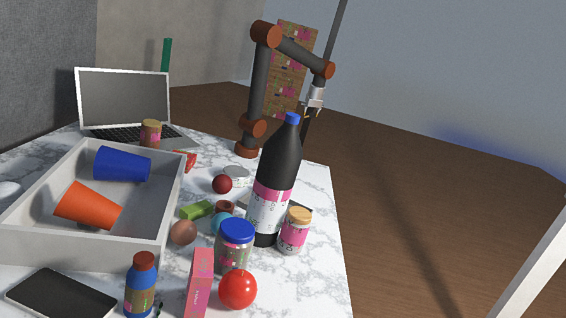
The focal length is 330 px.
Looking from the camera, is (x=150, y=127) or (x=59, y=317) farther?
(x=150, y=127)

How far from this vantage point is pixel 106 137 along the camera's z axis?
100.9 cm

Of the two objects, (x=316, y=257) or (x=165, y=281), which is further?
(x=316, y=257)

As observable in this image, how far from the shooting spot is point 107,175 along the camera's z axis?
2.569 feet

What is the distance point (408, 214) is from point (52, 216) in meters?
2.42

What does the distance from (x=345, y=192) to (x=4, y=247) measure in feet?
7.60

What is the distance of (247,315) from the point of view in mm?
578

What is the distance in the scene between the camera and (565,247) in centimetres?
120.9

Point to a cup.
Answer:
(87, 207)

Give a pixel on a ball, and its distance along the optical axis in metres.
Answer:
(9, 194), 0.614 metres

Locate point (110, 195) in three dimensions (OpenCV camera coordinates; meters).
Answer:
(-0.408, 0.086, 0.776)

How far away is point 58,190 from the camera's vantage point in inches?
28.34

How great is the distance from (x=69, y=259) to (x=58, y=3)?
2.614ft

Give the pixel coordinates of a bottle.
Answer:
[275, 181]

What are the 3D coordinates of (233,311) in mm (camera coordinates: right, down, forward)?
(-88, 269, 578)

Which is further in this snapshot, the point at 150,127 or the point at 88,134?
the point at 88,134

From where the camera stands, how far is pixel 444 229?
2499mm

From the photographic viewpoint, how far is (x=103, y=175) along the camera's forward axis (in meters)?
0.78

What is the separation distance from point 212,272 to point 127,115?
0.80 meters

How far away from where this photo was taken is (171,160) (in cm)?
89.9
